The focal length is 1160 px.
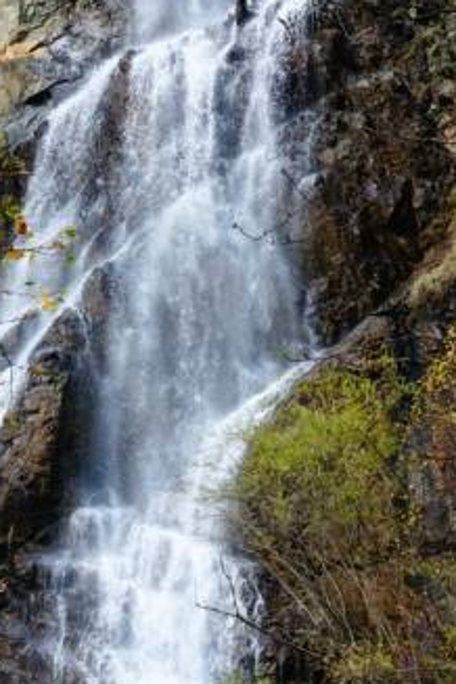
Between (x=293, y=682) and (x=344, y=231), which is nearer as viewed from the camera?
(x=293, y=682)

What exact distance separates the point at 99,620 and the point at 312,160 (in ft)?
44.7

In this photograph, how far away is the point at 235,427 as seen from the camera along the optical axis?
25.7 m

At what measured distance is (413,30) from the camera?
1287 inches

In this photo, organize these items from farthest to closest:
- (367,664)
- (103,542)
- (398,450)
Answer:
(103,542) → (398,450) → (367,664)

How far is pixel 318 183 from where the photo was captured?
98.5ft

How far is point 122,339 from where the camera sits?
2856 centimetres

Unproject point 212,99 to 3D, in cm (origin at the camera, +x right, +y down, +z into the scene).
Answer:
(-45, -690, 3277)

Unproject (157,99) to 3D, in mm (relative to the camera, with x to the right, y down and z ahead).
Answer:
(-2053, -7094, 33577)

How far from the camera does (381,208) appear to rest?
29.8 m

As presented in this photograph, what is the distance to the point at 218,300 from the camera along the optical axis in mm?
29209

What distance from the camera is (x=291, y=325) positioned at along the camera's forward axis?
2869 cm

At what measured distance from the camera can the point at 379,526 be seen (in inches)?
632

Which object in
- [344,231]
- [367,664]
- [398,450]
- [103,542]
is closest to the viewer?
[367,664]

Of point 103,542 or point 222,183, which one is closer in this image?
point 103,542

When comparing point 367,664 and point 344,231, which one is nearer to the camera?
point 367,664

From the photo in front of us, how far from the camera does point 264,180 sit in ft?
101

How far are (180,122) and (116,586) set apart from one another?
14657mm

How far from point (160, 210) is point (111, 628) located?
12.6 metres

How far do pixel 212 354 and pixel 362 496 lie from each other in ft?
40.2

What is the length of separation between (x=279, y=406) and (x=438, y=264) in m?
6.91

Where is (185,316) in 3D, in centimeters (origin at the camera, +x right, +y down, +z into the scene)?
(-109, -63, 2901)

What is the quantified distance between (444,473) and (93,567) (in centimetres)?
901
